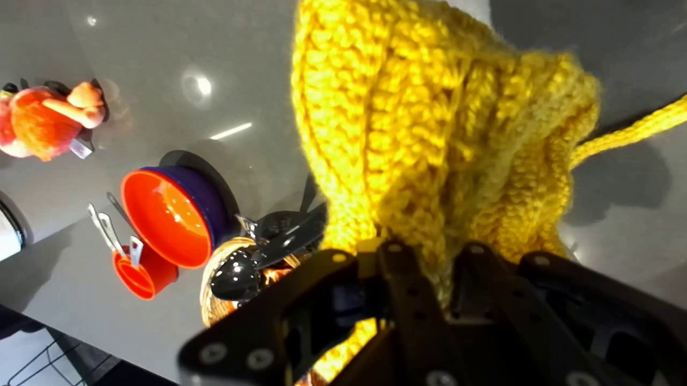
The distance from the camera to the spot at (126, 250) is 0.595 m.
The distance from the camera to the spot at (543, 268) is 0.116 m.
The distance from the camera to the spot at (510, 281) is 0.102 m.
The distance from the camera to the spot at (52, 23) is 0.484 m.
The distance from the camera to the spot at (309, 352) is 0.107 m.
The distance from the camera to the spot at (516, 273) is 0.117 m.
